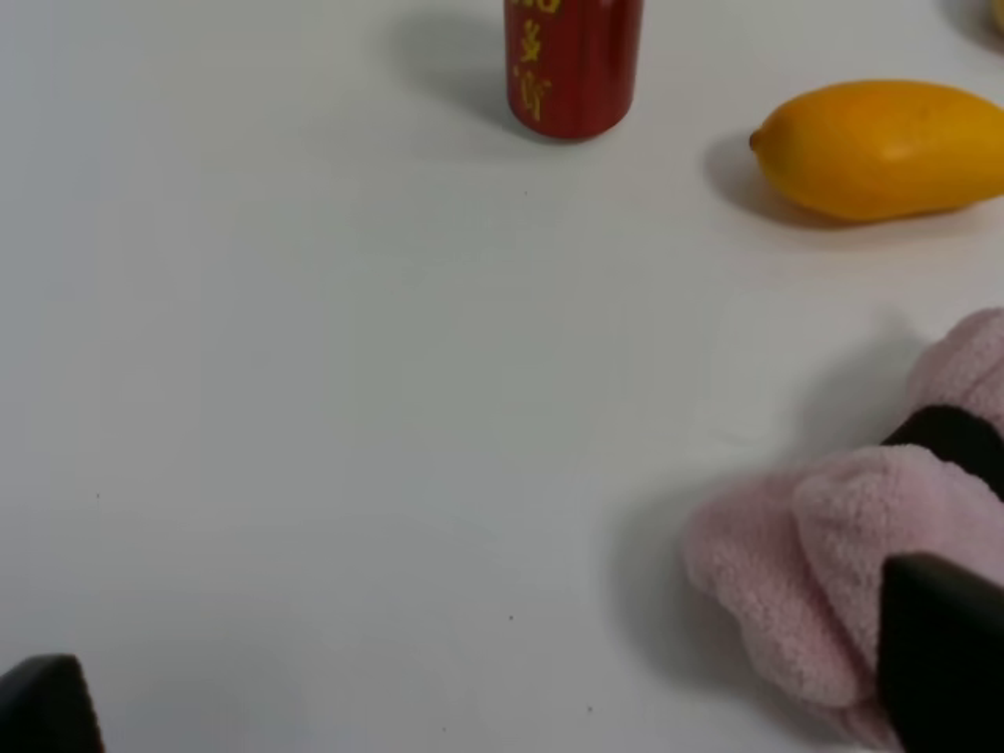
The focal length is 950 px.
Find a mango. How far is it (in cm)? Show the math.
Location: (858, 149)
Endpoints: (873, 80), (883, 218)
Size in the image = sqrt((883 - 873)^2 + (218 - 80)^2) = 138 px
Real size ≈ 5.6 cm
Depth = focal length * real size / size in the image = 950 * 5.6 / 138 = 38.6 cm
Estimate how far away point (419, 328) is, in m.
0.41
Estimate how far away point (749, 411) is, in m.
0.37
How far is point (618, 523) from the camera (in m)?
0.35
